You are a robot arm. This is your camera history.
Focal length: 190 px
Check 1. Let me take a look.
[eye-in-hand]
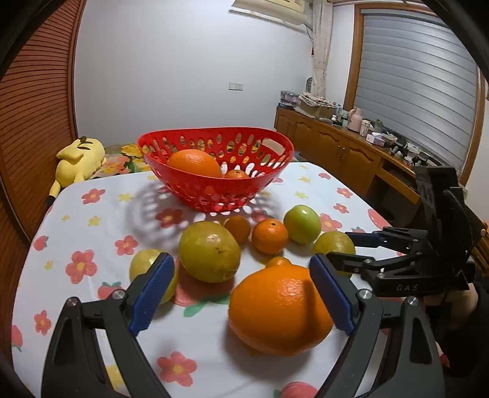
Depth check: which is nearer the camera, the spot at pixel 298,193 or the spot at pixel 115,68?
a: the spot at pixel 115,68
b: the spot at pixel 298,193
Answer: b: the spot at pixel 298,193
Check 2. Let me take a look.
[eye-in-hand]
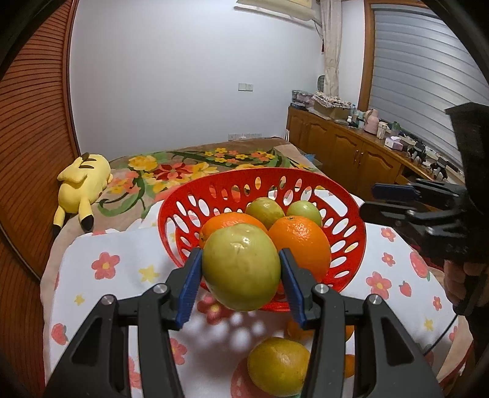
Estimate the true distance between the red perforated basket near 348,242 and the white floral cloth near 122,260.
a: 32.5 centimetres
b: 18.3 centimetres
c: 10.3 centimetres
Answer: a: 32.5 centimetres
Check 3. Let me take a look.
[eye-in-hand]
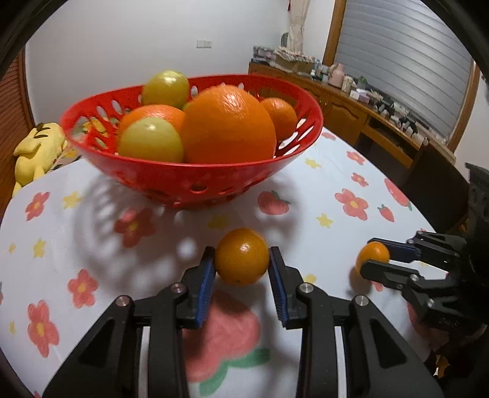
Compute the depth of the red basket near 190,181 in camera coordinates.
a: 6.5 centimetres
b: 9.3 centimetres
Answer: b: 9.3 centimetres
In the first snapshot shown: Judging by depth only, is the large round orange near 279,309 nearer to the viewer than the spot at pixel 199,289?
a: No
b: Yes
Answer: b: Yes
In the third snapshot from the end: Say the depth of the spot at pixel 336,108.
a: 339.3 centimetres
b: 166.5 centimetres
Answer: b: 166.5 centimetres
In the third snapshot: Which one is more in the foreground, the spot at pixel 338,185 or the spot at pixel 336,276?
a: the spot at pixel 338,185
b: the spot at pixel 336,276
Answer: b: the spot at pixel 336,276
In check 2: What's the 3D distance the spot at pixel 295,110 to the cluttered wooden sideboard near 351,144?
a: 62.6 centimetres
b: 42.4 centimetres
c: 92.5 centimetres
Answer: c: 92.5 centimetres
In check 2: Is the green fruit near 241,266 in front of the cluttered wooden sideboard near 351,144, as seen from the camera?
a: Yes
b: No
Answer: a: Yes
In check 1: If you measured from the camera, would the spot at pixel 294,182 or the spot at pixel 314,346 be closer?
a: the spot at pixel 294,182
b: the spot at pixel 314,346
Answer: b: the spot at pixel 314,346
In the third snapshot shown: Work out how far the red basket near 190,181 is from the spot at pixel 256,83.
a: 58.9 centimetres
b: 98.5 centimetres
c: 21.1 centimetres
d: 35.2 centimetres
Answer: c: 21.1 centimetres
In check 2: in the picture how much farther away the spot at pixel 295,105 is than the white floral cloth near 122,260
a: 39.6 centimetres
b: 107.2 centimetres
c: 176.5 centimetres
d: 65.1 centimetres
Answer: c: 176.5 centimetres
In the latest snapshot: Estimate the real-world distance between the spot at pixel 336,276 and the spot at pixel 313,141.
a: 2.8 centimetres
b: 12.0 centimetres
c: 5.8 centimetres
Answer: b: 12.0 centimetres
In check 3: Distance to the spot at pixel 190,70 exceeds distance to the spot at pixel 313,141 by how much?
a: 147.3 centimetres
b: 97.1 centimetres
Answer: a: 147.3 centimetres
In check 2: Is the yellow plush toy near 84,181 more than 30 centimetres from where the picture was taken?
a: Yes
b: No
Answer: a: Yes
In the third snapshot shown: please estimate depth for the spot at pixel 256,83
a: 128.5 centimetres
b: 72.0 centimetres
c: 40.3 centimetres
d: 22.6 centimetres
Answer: d: 22.6 centimetres
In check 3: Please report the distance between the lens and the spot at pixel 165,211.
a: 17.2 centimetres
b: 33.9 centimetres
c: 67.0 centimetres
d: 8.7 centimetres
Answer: a: 17.2 centimetres
